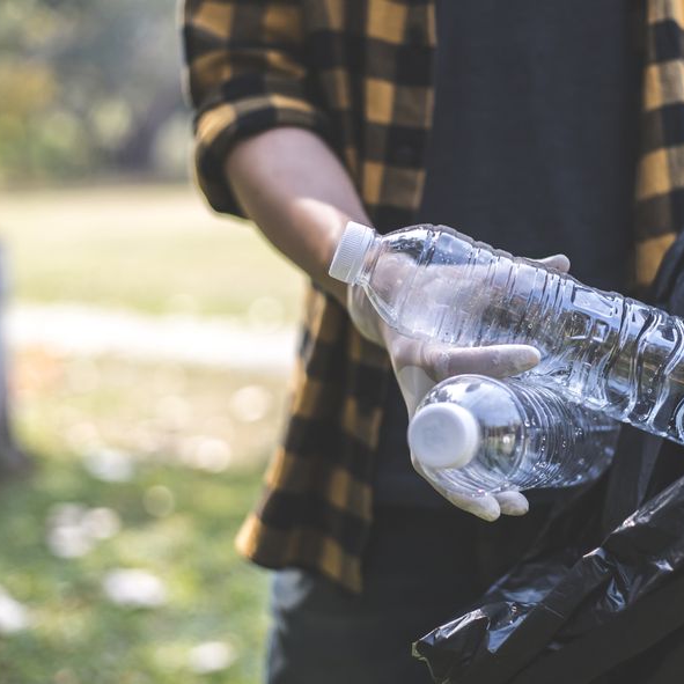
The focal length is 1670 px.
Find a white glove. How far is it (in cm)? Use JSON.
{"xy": [440, 368], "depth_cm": 77.4}
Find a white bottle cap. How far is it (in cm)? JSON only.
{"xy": [443, 435], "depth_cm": 72.2}
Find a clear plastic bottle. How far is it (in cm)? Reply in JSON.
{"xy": [558, 323], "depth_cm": 84.5}
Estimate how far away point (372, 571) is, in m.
0.983
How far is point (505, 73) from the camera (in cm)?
95.4
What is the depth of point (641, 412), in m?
0.850
